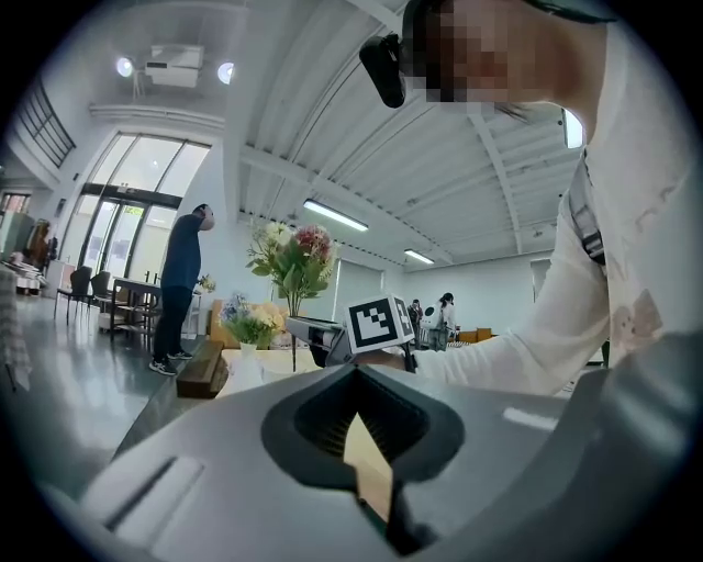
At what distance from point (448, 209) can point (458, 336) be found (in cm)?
343.2

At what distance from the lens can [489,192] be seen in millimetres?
1891

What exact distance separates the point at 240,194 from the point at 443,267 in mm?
5614

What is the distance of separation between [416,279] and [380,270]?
4.356 ft

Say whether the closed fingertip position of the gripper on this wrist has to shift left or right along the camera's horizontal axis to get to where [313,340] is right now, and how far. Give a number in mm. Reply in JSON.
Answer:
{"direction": "left", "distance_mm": 67}

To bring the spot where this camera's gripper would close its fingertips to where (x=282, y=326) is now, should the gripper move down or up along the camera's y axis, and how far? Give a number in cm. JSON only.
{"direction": "down", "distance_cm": 10.4}

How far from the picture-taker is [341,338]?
21.7cm

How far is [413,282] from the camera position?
5510 millimetres

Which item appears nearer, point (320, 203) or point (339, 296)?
point (320, 203)

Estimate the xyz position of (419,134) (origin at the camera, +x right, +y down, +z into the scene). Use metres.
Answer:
(0.693, -1.565, 1.344)

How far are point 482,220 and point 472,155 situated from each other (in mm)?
1610

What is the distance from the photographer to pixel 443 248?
4113 millimetres

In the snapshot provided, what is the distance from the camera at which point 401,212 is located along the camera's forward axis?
284.0cm

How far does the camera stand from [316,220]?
3.410 meters

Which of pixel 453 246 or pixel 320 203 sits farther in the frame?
pixel 453 246

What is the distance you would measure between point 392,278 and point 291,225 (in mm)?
3464

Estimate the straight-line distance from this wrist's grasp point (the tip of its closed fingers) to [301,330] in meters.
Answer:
0.159

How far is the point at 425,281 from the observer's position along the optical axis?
5.216 m

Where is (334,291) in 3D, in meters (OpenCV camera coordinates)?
(-0.522, 0.263, 4.525)

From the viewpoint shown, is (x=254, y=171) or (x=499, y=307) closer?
(x=254, y=171)

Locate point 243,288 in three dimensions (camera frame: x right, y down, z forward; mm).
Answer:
(-2342, 133, 3154)

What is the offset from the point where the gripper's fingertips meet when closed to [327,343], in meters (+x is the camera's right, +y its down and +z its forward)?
(-0.044, 0.033, 0.114)

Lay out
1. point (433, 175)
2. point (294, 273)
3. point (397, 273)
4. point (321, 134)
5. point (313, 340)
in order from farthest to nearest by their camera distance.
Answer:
1. point (397, 273)
2. point (433, 175)
3. point (321, 134)
4. point (294, 273)
5. point (313, 340)

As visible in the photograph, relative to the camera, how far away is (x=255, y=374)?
0.460 m

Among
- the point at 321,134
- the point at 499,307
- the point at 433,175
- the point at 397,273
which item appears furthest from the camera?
the point at 397,273

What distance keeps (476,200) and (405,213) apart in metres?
1.222

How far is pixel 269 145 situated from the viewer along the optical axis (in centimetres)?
158.1
